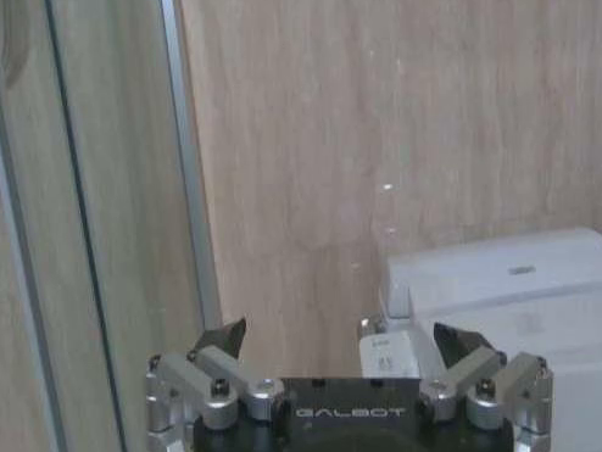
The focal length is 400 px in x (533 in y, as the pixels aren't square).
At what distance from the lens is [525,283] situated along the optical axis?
0.593m

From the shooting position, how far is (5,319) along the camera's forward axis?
975 mm

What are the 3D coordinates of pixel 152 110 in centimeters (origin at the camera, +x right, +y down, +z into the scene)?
(-29.8, -17.7, 81.2)

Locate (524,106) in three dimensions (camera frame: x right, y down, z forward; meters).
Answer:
(0.498, -0.200, 0.841)

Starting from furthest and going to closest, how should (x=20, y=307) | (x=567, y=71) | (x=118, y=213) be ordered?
1. (x=20, y=307)
2. (x=567, y=71)
3. (x=118, y=213)

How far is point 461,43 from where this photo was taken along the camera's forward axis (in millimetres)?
823

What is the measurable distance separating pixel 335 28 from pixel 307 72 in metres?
0.091

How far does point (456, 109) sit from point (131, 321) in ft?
2.351

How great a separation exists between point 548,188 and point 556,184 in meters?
0.018

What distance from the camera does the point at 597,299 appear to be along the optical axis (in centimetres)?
55.3

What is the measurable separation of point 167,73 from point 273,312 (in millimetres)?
458

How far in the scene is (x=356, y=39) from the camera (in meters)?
0.832

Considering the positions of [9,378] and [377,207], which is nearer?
[377,207]

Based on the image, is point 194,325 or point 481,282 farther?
point 194,325

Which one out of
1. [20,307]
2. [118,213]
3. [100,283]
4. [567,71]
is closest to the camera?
[100,283]

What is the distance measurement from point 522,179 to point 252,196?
61.5 centimetres

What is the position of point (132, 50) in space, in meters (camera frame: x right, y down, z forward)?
(-0.315, -0.247, 0.750)

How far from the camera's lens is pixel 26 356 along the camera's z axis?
98.6 cm

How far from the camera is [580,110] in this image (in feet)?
2.741

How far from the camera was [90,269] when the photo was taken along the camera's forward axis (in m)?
0.569

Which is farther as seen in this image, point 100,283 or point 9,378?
point 9,378

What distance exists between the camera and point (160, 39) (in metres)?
0.816

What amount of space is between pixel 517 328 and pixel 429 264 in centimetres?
20.7
